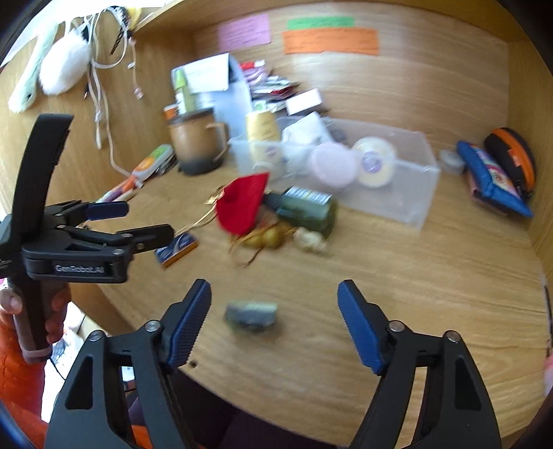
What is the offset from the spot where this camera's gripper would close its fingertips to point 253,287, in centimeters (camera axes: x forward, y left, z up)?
(4.6, 1.8, -1.3)

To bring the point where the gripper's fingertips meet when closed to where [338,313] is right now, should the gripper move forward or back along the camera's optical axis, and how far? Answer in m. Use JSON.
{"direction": "forward", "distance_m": 0.019}

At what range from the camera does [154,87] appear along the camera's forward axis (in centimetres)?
36.2

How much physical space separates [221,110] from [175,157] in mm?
157

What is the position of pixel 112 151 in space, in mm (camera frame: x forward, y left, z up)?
(328, 335, 163)

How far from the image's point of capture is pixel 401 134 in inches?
10.66

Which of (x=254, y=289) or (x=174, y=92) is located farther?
(x=174, y=92)

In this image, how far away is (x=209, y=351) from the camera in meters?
0.133

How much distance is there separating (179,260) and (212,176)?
0.199 meters

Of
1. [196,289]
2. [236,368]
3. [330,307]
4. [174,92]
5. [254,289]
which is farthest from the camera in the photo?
[174,92]

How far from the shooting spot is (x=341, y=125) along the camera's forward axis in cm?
31.6

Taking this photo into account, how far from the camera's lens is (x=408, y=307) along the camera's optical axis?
139 millimetres

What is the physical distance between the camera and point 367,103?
1.188 feet

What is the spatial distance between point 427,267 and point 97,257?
0.866 feet

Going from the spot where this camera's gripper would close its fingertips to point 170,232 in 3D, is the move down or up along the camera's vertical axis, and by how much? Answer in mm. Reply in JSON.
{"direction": "up", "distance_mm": 35}

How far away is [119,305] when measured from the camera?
0.164m

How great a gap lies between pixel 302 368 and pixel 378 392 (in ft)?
0.301

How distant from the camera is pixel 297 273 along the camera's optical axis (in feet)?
0.600

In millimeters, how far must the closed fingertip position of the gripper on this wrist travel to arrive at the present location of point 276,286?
47

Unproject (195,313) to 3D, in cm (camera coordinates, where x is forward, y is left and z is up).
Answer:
(8.6, 3.5, -3.7)

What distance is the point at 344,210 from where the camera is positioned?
244 millimetres

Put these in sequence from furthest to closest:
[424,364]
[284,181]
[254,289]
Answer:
1. [284,181]
2. [254,289]
3. [424,364]

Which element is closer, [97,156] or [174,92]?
[97,156]

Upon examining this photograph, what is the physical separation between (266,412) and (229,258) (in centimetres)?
14.4

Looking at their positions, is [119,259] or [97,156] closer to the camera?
[119,259]

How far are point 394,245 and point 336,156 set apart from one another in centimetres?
10.9

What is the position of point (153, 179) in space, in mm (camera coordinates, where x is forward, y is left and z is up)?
(391, 252, 106)
